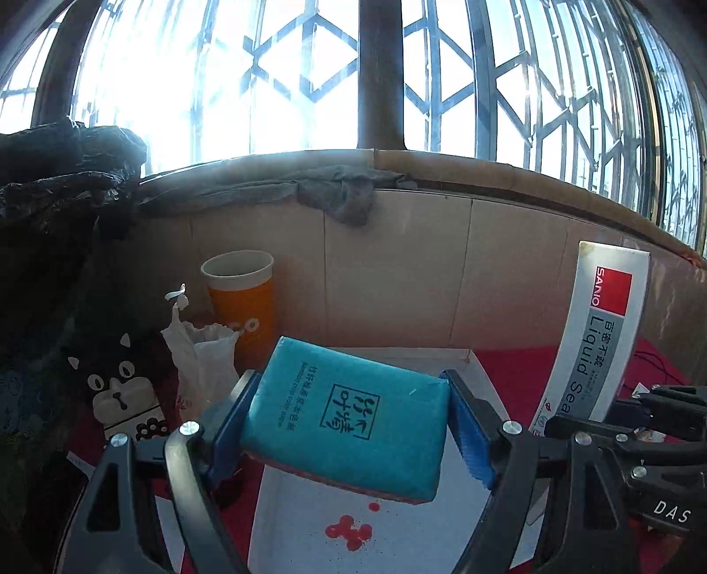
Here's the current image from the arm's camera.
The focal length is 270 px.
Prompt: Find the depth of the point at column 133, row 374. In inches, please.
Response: 10.2 in.

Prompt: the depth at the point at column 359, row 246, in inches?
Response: It's roughly 14.0 in from the lens.

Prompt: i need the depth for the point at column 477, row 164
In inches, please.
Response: Close to 13.2 in.

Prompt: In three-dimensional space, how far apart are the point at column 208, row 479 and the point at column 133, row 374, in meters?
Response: roughly 0.316 m

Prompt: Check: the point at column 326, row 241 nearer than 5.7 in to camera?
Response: no

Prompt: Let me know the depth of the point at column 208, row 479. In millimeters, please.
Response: I'd say 57 mm.

